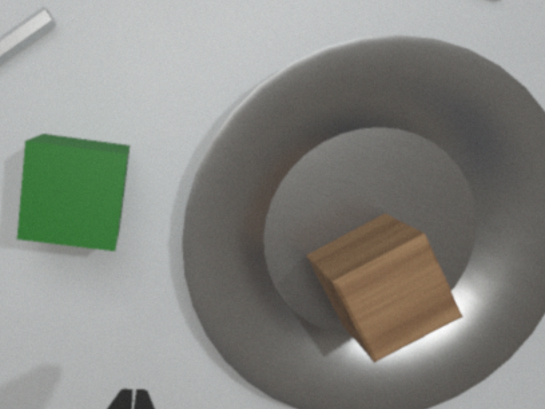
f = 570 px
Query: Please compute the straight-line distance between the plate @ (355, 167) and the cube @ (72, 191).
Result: Approx. 0.123 meters
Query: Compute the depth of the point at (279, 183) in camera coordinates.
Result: Approx. 0.253 meters
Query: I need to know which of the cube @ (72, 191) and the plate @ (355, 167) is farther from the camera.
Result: The plate
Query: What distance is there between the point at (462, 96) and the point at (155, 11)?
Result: Approx. 0.132 meters
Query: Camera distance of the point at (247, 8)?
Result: Approx. 0.240 meters
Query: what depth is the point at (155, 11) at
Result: Approx. 0.232 meters
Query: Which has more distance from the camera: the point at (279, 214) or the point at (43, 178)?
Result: The point at (279, 214)
